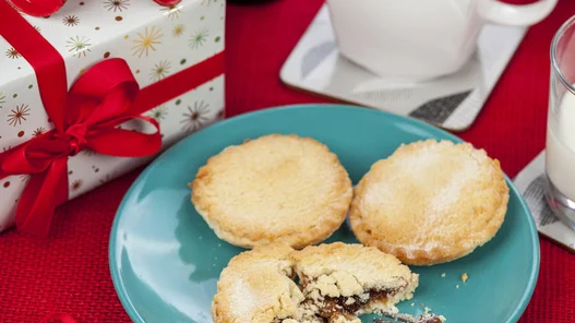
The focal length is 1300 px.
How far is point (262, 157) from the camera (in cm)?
65.8
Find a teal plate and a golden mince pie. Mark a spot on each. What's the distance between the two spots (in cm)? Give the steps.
Teal plate: pixel (194, 259), depth ≈ 62.9 cm
Golden mince pie: pixel (306, 302), depth ≈ 59.0 cm
Difference across the image ≈ 5.7 cm
Depth difference = 62.9 − 59.0 = 3.9 cm
Distance = √(difference across the image² + depth difference²) = √(5.7² + 3.9²) = 6.9 cm
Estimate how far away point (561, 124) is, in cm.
63.2
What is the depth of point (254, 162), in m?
0.655
